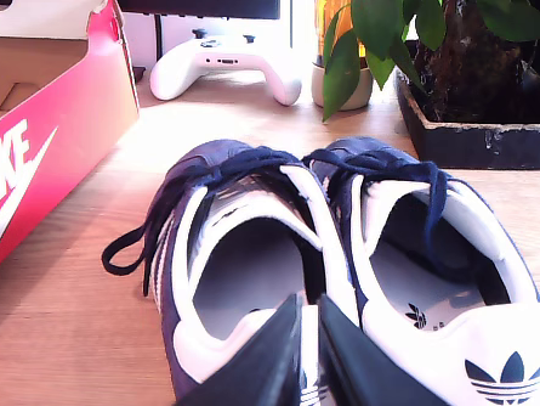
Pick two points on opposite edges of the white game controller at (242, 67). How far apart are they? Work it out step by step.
Real size ≈ 15.1 cm
Endpoints: (156, 63), (300, 70)
Apparent size = √((300 - 156)² + (70 - 63)²) = 144 px
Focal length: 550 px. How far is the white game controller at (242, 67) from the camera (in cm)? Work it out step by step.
Distance from the camera = focal length × real size / apparent size = 550 × 15.1 / 144 = 57.7 cm
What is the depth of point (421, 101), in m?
0.499
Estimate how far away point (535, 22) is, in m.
0.411
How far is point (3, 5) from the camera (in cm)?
46.5
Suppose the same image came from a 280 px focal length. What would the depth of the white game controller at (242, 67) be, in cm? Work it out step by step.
Distance from the camera = focal length × real size / apparent size = 280 × 15.1 / 144 = 29.4 cm
